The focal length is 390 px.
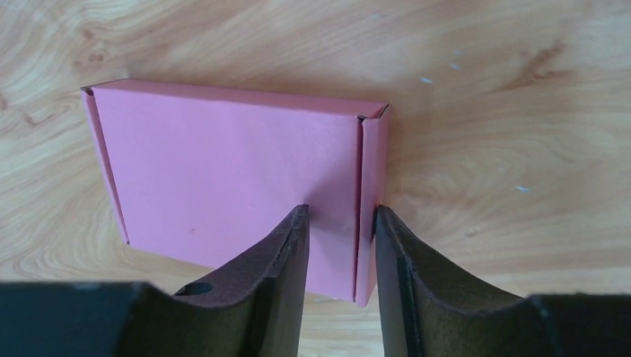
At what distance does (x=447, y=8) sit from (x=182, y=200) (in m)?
0.13

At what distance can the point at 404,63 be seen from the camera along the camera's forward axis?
0.14 m

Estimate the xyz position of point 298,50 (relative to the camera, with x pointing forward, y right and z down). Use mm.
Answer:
(151, -6, -50)

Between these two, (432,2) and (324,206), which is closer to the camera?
(432,2)

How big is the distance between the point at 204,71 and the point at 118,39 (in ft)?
0.15

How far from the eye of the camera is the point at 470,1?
12.1cm

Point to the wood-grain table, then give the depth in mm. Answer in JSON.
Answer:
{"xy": [549, 84], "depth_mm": 121}

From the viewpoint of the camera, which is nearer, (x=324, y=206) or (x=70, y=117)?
(x=324, y=206)

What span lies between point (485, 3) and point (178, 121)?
12.1 centimetres

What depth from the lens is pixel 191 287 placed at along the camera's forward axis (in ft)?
0.25

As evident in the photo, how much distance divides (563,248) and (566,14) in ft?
0.28

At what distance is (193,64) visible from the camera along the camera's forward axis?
17.3 cm

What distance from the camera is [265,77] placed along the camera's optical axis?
0.16 metres

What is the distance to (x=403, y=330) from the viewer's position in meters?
0.07

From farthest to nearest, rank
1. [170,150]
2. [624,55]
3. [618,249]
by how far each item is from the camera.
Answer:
[170,150]
[618,249]
[624,55]

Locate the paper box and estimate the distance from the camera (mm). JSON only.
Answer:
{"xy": [228, 164], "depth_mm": 158}

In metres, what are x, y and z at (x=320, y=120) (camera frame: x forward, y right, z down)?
(0.135, 0.002, -0.020)

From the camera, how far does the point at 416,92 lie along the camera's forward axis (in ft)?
0.46

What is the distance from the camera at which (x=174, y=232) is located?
0.19m
